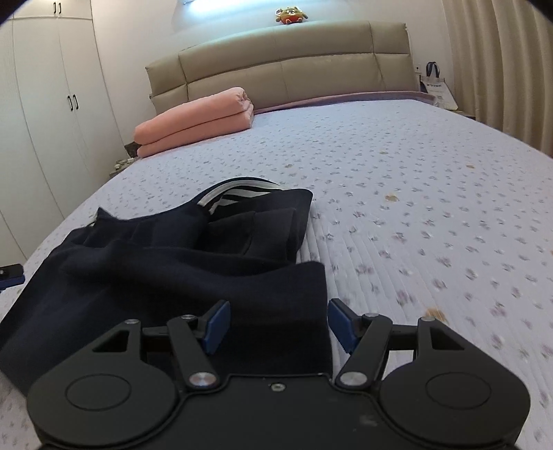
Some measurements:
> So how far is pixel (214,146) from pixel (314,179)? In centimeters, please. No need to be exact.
56 centimetres.
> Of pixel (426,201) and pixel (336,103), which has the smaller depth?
Pixel (426,201).
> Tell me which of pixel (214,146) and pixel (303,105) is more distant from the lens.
Pixel (303,105).
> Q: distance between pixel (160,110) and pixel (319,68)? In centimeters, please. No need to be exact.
114 centimetres.
